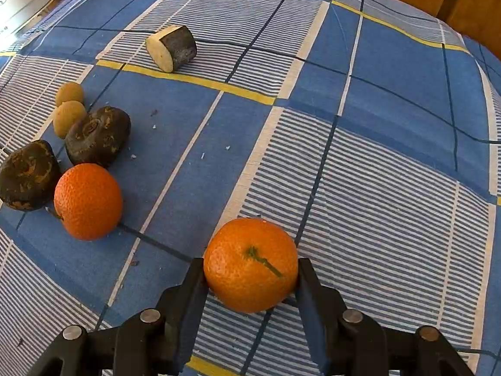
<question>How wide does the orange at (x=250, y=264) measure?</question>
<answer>1.6 in.</answer>
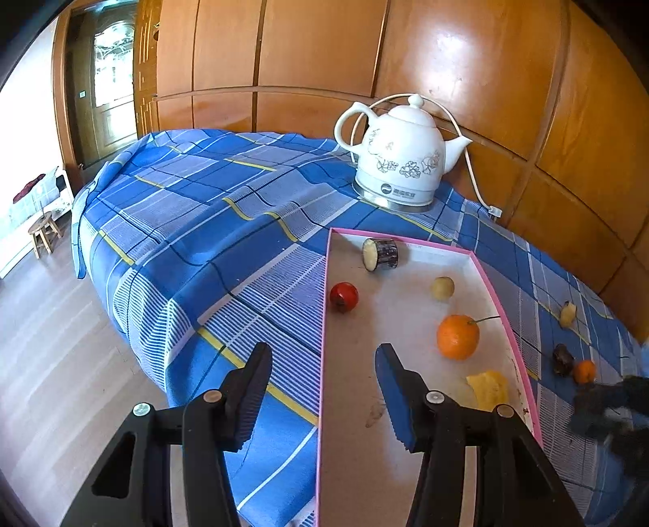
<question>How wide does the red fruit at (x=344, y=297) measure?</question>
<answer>1.1 in.</answer>
